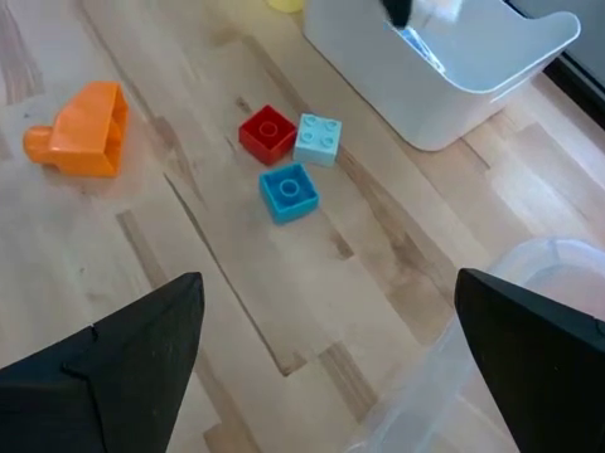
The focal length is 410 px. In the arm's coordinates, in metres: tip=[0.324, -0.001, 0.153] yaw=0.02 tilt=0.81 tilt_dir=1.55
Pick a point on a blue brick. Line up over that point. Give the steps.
Blue brick: pixel (290, 194)
Spot straight below the gripper: (305, 368)
Offset right in the image ≈ -0.012 m
Offset up in the image ≈ 0.111 m
Image right, in the arm's axes = (cos(yaw), sin(yaw)) = (cos(0.02), sin(0.02)) = (1.000, 0.020)
Image up, in the arm's axes = (-sin(yaw), cos(yaw)) = (-0.020, 1.000)
Move = offset right × image right + offset up × image up = -0.012 × (1.000, 0.020) + 0.111 × (-0.020, 1.000) = (-0.014, 0.111) m
Goal = tip + move = (0.324, -0.001) + (-0.014, 0.111) = (0.310, 0.110) m
Length of the move = √((-0.014)² + 0.111²) = 0.112 m
Already lined up (within 0.02 m)? 0.112 ≥ 0.02, so no
